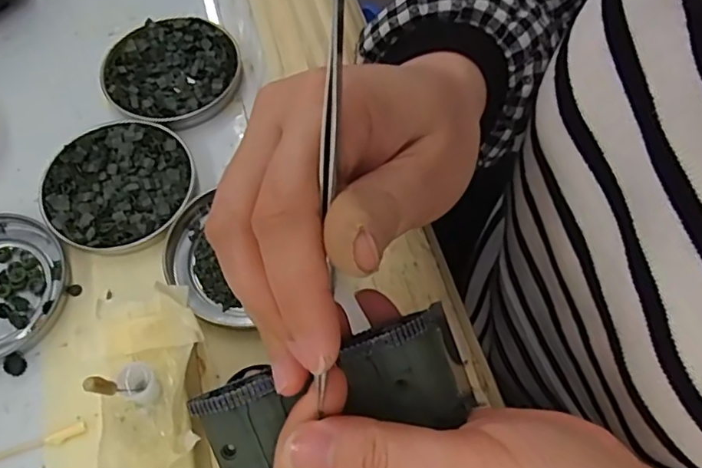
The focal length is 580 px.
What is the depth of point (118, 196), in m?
0.30
